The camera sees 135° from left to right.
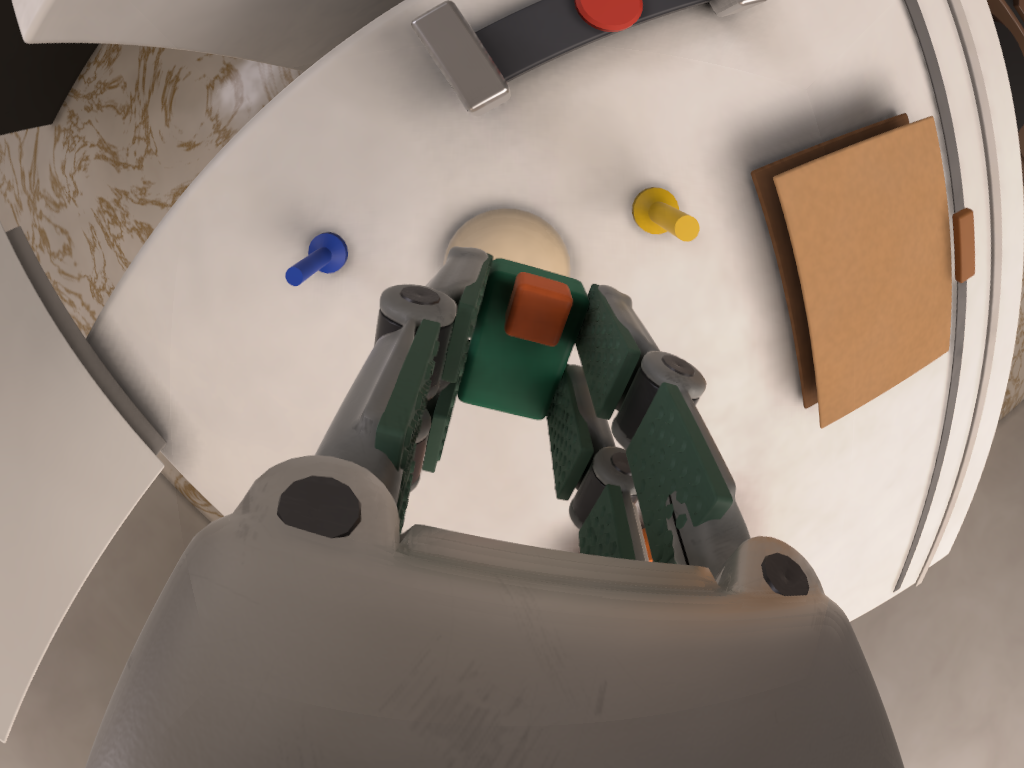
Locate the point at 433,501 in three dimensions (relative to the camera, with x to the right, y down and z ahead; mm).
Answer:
(-62, 92, 331)

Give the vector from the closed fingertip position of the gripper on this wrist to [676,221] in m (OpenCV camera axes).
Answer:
(0.069, -0.064, 0.042)

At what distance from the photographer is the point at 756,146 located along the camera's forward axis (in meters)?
0.191

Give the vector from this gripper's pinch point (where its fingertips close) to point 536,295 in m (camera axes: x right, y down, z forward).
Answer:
(0.004, -0.018, -0.015)

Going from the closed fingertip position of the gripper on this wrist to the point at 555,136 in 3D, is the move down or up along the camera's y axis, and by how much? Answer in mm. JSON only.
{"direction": "up", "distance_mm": 120}

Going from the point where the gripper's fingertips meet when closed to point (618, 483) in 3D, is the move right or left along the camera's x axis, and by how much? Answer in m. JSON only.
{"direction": "right", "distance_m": 0.023}

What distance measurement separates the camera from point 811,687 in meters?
0.029

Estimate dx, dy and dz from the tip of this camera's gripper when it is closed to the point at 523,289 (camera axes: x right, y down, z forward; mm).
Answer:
(0, -19, -15)

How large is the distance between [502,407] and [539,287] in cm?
4.8

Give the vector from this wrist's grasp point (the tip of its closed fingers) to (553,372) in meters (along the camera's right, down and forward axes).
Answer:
(0.011, 0.002, 0.010)

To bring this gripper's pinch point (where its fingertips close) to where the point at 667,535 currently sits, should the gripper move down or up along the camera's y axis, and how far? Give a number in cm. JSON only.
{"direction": "down", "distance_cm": 3.1}

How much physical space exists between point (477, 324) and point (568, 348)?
1.15 inches

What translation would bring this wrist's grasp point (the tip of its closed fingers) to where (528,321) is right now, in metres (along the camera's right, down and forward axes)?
(0.002, -0.011, -0.011)

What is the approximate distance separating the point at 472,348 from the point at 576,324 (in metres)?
0.033

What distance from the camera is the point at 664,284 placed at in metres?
0.237

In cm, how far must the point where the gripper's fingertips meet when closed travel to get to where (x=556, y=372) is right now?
1.6

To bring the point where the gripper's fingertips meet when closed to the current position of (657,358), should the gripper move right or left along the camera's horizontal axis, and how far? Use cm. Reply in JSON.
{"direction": "right", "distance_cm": 2.9}

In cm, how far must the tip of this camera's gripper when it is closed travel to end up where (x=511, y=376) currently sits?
1.2

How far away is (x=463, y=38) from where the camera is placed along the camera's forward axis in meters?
0.132

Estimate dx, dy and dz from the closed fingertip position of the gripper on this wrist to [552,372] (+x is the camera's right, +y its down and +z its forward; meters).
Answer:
(0.010, 0.002, 0.010)
